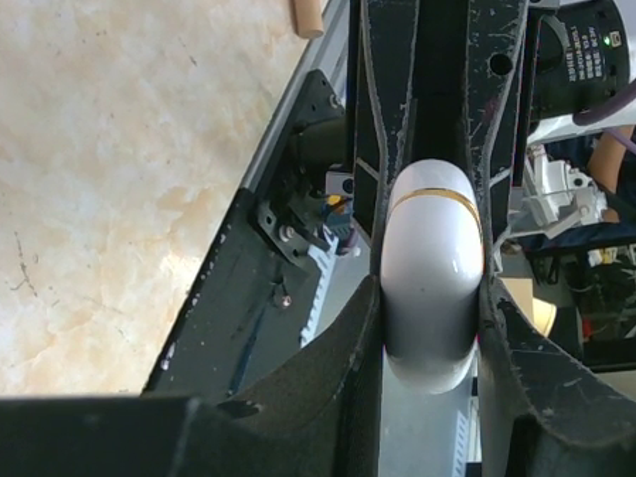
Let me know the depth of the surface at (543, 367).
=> Roughly 86 mm from the viewpoint.
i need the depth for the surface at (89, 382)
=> The camera is 344 mm from the surface at (89, 382).
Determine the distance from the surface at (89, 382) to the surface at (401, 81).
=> It's about 239 mm.
